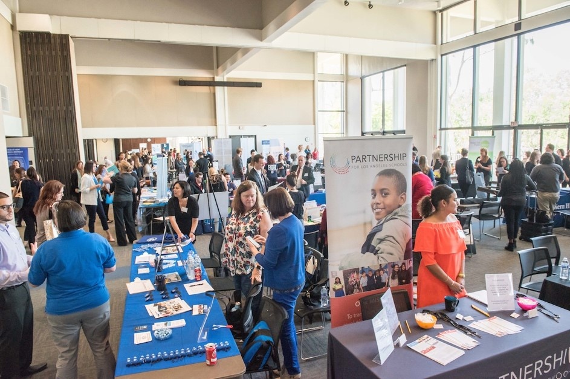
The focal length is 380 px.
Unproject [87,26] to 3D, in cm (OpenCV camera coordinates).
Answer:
(-412, -342, 795)

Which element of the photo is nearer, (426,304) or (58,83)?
(426,304)

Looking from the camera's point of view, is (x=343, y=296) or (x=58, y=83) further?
(x=58, y=83)

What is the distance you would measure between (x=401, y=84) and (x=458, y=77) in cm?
280

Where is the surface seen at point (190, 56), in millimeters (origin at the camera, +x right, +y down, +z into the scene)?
(-3681, -5158, 14742)

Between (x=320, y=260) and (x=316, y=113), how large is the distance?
14151 mm

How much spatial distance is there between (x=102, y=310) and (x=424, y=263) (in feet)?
7.45

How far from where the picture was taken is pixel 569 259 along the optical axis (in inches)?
216

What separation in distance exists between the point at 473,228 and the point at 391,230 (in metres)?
5.94

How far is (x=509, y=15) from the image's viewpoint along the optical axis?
1044 centimetres

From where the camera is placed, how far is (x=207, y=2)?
8383 mm

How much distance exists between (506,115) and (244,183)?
10.2m

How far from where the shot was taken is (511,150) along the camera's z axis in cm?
1078

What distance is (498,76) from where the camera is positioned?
35.9ft

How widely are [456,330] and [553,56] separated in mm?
10133

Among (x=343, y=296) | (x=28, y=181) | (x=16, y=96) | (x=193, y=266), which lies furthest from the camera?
(x=16, y=96)

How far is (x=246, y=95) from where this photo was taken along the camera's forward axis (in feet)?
52.3

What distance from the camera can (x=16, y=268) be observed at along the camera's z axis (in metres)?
2.75

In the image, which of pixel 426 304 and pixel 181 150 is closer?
pixel 426 304

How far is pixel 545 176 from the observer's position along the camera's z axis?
651cm

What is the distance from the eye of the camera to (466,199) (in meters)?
7.96

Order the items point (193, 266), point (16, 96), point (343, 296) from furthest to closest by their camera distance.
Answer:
point (16, 96) → point (193, 266) → point (343, 296)

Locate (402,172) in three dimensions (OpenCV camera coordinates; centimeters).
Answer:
(88, -13, 283)
